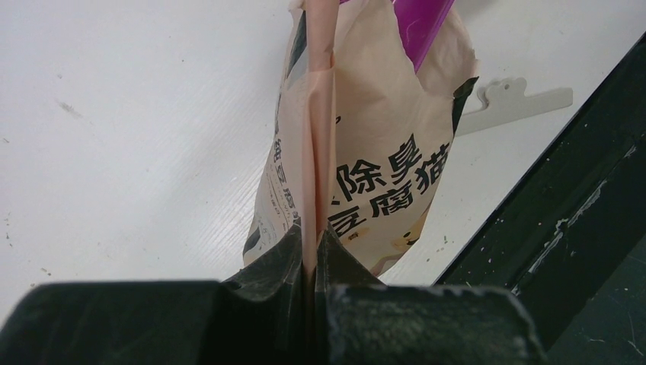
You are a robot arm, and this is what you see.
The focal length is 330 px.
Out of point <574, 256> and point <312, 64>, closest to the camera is point <312, 64>.
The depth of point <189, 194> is 35.8 cm.
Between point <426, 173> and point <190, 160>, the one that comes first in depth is point <426, 173>.
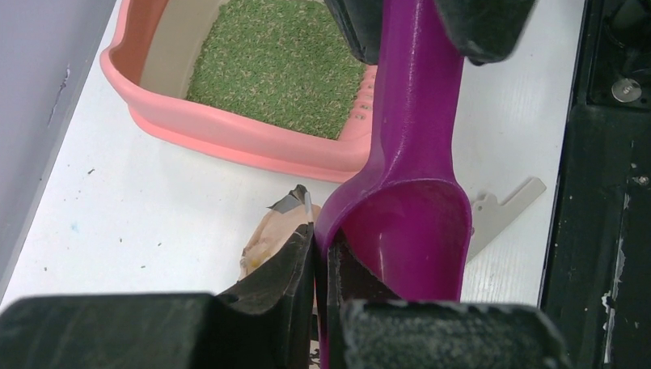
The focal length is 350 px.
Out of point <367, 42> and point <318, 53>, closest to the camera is point <367, 42>.
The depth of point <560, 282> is 37.5 cm.
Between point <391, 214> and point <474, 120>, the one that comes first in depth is point <391, 214>.
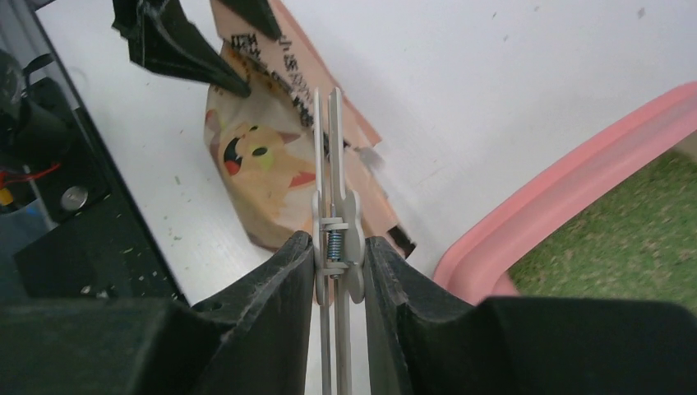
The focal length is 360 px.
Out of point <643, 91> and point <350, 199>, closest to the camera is point <350, 199>.
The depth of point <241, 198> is 29.2 cm.
